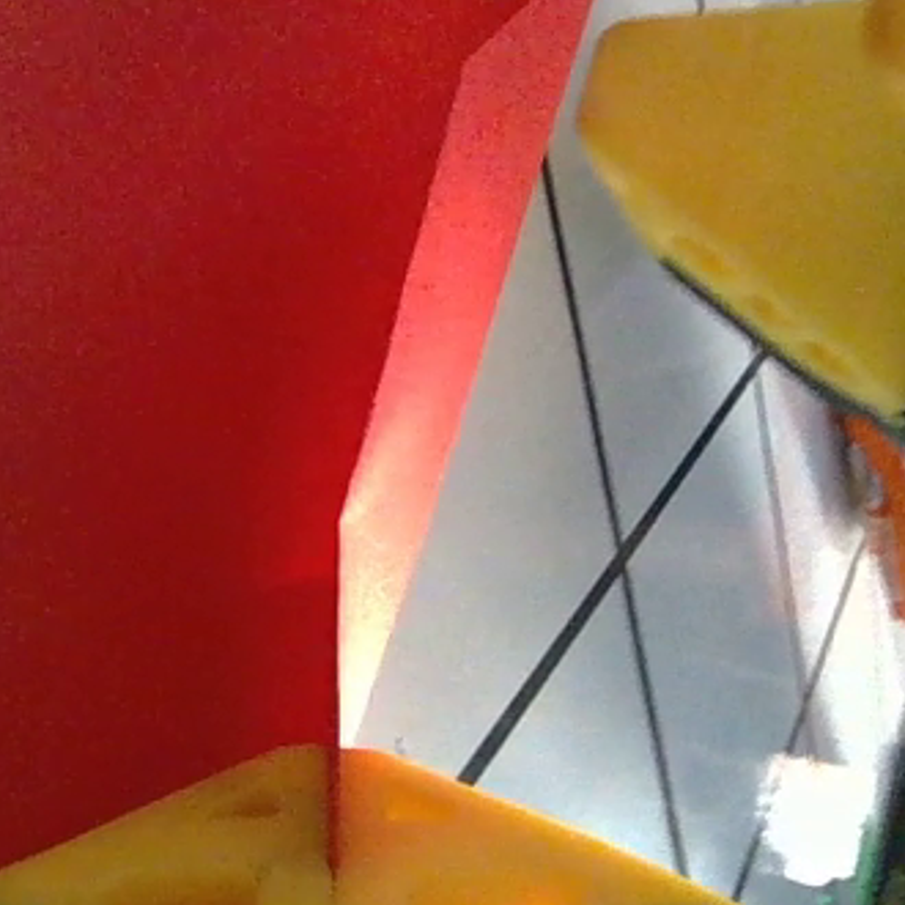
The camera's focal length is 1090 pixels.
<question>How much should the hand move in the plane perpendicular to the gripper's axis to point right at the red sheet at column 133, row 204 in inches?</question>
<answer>left by 0.7, then up by 1.8</answer>
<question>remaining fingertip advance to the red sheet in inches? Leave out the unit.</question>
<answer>1.1</answer>
